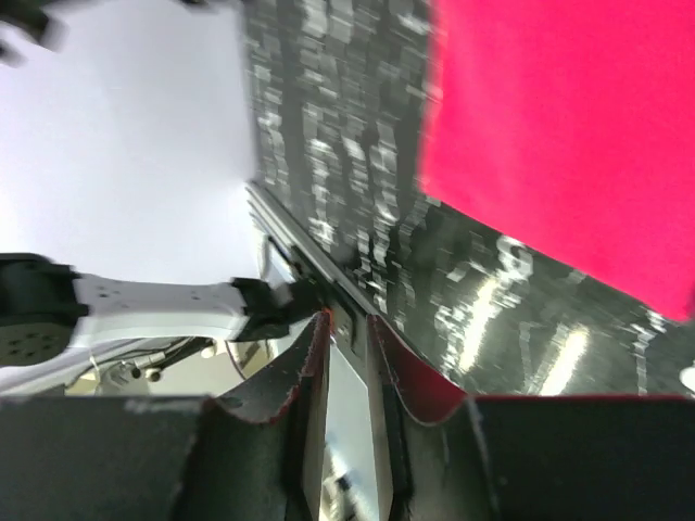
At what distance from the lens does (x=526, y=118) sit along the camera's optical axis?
0.236m

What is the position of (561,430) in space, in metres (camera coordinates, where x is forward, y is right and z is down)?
(0.032, 0.016, 0.013)

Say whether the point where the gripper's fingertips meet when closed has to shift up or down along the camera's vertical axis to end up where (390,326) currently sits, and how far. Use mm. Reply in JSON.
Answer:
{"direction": "down", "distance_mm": 53}

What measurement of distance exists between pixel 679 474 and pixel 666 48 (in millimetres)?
209

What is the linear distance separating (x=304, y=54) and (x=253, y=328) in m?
0.347

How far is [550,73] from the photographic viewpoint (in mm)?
218

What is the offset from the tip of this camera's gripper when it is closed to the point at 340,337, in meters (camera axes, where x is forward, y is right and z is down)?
(0.495, -0.015, 0.089)

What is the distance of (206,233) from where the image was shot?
878mm

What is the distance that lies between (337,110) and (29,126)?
485 mm

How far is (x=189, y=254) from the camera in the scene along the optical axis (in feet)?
2.896

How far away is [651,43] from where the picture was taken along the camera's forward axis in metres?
0.179

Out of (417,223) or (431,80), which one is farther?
(417,223)

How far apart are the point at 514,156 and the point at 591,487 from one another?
0.247 metres

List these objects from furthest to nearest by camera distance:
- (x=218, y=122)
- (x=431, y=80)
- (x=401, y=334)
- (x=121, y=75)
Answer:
(x=218, y=122) > (x=121, y=75) > (x=401, y=334) > (x=431, y=80)

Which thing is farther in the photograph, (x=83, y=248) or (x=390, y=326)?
(x=83, y=248)

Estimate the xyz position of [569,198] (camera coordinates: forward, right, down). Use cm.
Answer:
(22.7, 11.7, -3.6)

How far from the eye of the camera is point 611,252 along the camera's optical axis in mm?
217

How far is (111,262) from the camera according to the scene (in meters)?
0.799

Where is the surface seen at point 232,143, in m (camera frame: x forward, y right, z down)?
(0.791, -0.222, -0.226)

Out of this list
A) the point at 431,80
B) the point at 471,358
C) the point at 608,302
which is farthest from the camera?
the point at 471,358

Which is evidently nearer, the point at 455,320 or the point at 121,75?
the point at 455,320

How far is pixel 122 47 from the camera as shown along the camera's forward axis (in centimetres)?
61.6

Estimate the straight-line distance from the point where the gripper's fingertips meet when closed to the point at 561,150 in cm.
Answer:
15.6

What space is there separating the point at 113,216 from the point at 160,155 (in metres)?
0.140

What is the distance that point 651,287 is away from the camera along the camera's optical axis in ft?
0.684

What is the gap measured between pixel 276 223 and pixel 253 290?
19.5 cm

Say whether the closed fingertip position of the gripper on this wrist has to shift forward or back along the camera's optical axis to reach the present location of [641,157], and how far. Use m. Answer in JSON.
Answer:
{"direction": "forward", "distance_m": 0.042}
